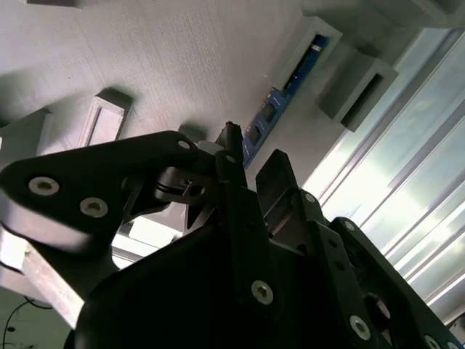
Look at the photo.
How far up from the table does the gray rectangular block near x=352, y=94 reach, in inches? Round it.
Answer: 1
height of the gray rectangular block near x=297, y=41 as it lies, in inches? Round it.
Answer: 1
